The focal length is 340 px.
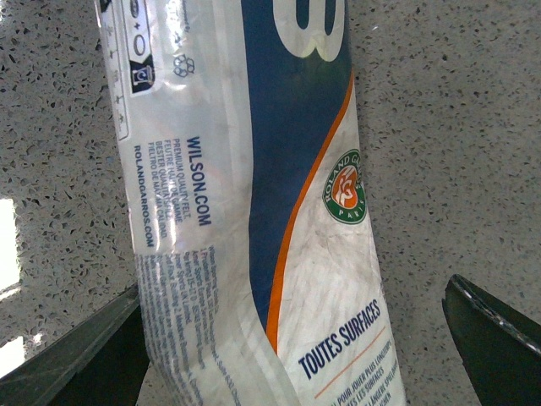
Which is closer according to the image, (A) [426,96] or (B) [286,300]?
(B) [286,300]

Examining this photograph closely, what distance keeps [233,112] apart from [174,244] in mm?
31

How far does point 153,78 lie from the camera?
0.067 meters

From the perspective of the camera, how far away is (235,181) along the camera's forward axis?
0.074 meters

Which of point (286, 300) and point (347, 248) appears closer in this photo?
point (286, 300)

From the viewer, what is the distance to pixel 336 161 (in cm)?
11.0

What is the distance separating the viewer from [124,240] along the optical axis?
0.458 feet

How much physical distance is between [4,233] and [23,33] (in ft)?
0.251

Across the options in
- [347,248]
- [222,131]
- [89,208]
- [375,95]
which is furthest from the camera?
[375,95]

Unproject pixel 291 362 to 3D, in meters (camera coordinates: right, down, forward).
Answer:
(0.006, 0.042, 0.091)

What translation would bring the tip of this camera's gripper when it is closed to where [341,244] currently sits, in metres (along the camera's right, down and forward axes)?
(0.016, -0.010, 0.012)

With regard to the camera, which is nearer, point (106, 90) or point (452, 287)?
point (452, 287)

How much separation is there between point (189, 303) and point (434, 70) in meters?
0.161

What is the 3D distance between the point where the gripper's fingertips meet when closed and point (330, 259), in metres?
0.015

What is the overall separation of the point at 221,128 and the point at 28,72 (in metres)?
0.105

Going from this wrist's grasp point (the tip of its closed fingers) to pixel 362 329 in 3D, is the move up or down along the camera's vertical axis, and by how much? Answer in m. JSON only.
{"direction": "down", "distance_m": 0.018}

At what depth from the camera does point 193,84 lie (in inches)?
2.66

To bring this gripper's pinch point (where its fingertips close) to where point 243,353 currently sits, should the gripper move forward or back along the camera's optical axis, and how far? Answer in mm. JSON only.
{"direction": "back", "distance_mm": 20}

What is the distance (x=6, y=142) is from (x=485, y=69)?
0.220 meters

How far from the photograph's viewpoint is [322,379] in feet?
0.317

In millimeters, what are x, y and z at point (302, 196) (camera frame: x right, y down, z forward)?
(9, -3, 99)

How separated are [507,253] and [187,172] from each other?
0.619ft

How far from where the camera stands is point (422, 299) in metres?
0.174

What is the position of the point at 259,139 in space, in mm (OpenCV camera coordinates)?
(-3, -16, 79)

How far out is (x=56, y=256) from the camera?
0.443 ft

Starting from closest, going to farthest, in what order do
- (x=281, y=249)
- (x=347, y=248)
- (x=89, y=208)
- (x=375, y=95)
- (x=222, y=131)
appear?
1. (x=222, y=131)
2. (x=281, y=249)
3. (x=347, y=248)
4. (x=89, y=208)
5. (x=375, y=95)

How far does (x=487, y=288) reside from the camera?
0.182 meters
